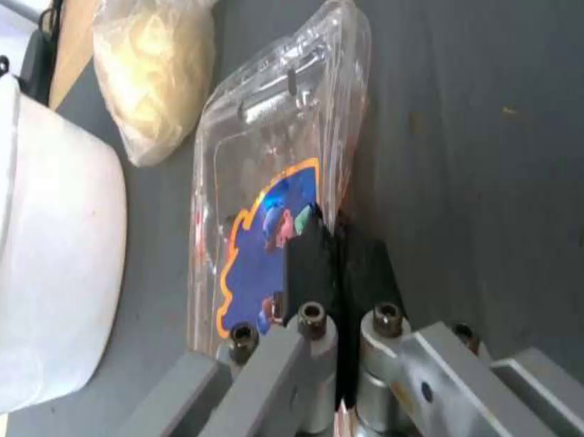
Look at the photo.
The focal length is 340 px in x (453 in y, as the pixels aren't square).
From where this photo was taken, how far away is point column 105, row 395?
around 273 mm
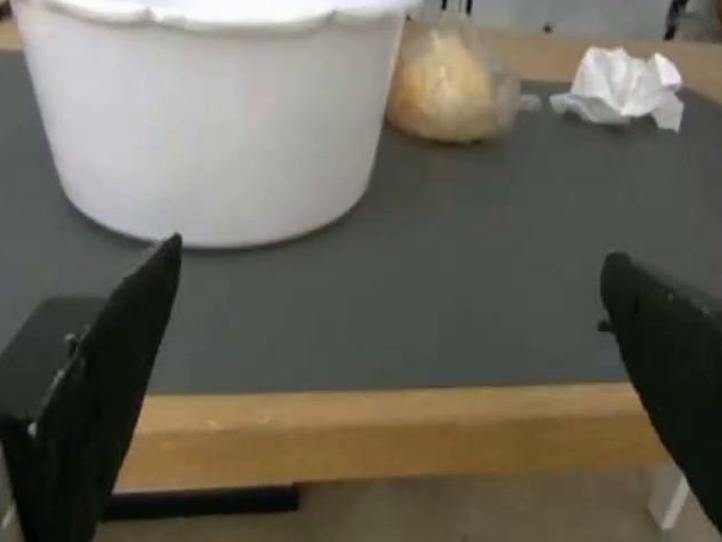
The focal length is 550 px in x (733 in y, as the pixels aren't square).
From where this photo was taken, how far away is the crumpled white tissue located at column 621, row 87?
around 488 mm
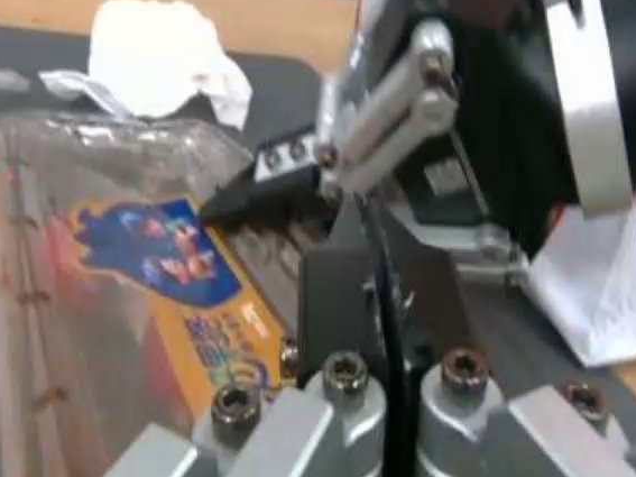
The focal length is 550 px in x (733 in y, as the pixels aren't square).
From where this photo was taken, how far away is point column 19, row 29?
around 392 mm
